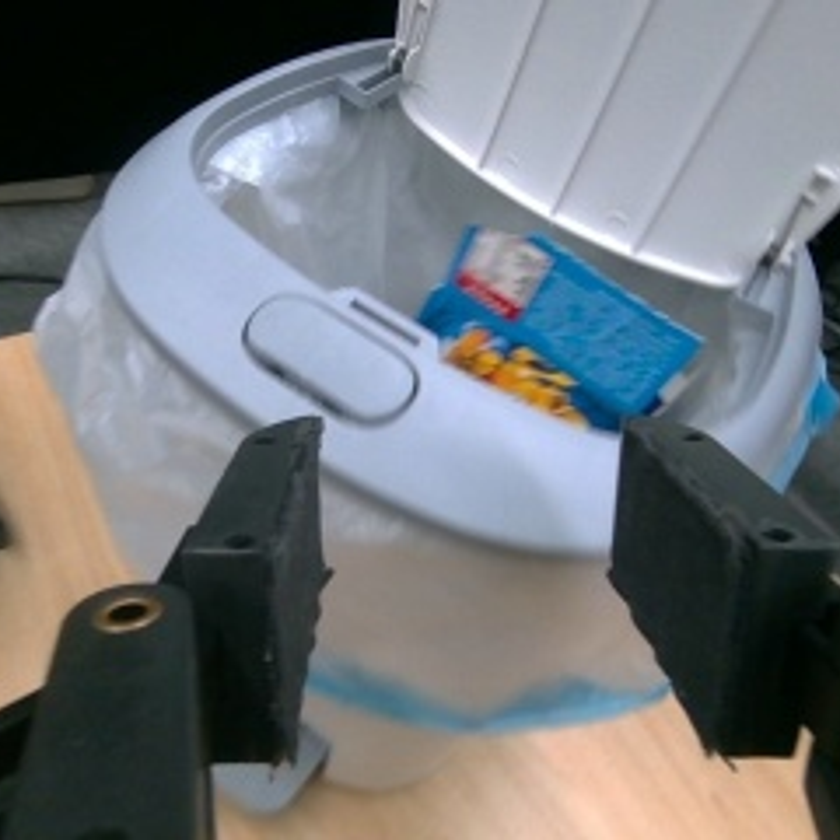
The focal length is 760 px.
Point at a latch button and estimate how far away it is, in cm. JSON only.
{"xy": [334, 362], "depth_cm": 16.5}
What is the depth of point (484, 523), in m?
0.153
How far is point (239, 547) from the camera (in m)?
0.074
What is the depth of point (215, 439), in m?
0.168
